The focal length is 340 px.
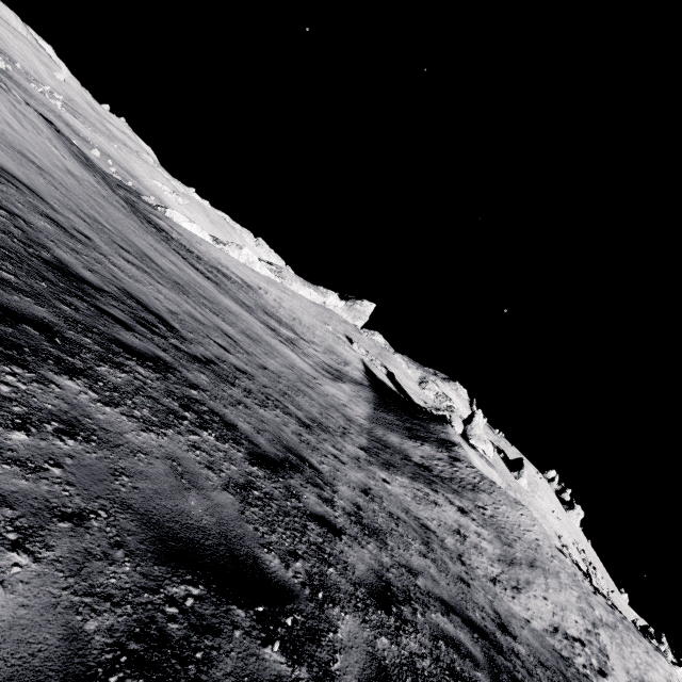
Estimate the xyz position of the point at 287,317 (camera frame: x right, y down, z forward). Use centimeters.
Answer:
(-469, -209, 2969)

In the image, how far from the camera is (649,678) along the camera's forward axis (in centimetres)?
1246

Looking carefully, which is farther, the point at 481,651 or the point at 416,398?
the point at 416,398

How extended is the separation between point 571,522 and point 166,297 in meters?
76.4

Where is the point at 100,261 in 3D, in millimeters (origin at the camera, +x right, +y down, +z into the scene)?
(-4875, -1611, 6918)

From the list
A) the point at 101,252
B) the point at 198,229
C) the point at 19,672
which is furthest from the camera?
the point at 198,229

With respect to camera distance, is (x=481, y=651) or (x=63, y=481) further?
(x=481, y=651)

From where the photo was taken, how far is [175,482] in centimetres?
266

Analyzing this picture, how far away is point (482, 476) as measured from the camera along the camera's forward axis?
62.5ft

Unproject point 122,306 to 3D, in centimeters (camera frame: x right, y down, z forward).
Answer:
(-370, -59, 576)

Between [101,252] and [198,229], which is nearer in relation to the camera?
[101,252]

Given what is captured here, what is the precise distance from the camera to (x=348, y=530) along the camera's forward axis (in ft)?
16.5

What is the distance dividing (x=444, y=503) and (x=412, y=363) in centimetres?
4209

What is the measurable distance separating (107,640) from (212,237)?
35.7 meters

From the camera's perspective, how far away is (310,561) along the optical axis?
10.8 feet

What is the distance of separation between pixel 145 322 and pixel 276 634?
5.37 metres

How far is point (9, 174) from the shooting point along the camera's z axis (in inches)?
279

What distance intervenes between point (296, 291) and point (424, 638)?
40.6m

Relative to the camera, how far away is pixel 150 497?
90.5 inches

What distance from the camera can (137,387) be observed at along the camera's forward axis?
3.52 metres

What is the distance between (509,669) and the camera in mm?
5410

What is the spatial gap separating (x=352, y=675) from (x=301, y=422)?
647cm

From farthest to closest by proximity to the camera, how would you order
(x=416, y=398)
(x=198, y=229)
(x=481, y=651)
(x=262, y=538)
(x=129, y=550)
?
(x=416, y=398), (x=198, y=229), (x=481, y=651), (x=262, y=538), (x=129, y=550)
